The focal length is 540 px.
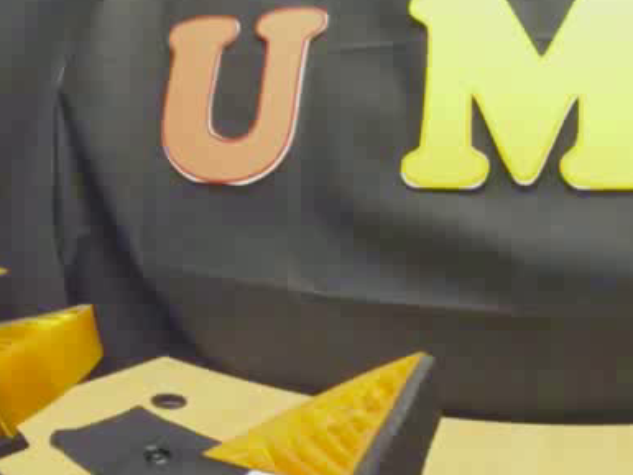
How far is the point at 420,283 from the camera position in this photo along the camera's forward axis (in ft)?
2.242

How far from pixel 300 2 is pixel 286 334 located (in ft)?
1.737

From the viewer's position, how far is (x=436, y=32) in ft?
2.009

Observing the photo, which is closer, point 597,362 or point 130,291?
point 597,362

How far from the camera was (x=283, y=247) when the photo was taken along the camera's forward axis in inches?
29.93

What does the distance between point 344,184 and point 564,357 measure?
382 millimetres

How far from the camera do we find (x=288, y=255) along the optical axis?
0.758 meters

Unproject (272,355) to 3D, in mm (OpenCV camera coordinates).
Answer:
(-82, 204, 811)

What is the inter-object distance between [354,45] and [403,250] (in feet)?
1.023

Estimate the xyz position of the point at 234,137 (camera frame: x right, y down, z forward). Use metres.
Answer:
(-0.123, -0.150, 0.739)

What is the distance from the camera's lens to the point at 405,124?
2.134ft

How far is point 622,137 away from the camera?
52.3cm

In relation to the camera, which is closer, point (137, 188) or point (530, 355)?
point (530, 355)

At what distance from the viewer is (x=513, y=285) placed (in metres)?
0.624

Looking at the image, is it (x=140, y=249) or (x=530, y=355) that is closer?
(x=530, y=355)

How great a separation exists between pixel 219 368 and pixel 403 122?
0.553 m

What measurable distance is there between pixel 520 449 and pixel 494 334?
0.176 meters

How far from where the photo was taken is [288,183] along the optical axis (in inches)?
29.11

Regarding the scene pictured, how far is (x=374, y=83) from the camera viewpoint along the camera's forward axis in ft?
2.160

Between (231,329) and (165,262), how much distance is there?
0.522ft

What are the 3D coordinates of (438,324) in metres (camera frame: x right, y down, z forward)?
(0.154, 0.132, 0.683)
